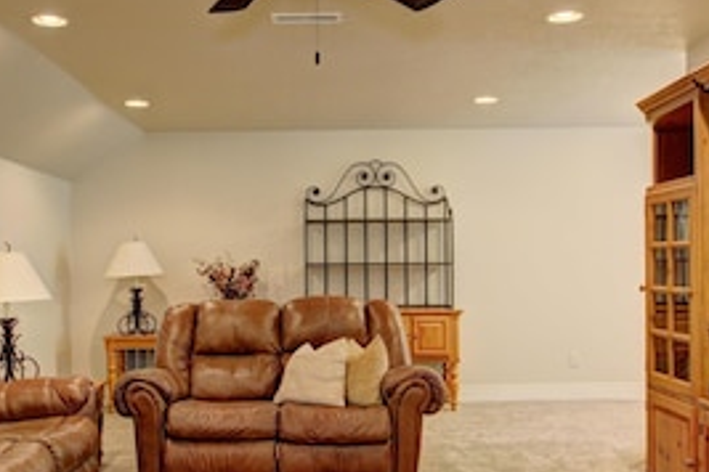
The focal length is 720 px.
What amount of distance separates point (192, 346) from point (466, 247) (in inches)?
122

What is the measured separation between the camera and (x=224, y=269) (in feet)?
21.7

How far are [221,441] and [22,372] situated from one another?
221 centimetres

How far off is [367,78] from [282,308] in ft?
5.55

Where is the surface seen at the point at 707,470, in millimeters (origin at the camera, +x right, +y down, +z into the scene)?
(1454, 983, 3031)

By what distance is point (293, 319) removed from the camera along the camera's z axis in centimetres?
472

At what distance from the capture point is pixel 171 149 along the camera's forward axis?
678cm

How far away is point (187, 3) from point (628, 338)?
516cm

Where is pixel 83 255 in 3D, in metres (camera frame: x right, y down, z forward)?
(-2.58, 0.20, 6.70)

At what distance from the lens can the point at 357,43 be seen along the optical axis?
425 centimetres

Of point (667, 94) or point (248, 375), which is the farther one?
point (248, 375)

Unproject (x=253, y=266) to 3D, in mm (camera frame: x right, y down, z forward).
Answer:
(-946, 297, 6600)

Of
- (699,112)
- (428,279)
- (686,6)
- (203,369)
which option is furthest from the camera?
(428,279)

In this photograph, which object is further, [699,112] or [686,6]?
[686,6]

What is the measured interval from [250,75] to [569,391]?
13.7 feet

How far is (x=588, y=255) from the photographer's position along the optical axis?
272 inches

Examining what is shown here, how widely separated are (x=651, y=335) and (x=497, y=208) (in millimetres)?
3314

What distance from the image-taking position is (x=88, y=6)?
353 centimetres

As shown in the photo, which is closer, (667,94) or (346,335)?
(667,94)

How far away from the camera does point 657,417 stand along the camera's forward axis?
3499 mm

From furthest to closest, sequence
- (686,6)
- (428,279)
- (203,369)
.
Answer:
(428,279), (203,369), (686,6)

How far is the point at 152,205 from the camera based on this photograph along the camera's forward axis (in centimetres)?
673

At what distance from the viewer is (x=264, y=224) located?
6.80m
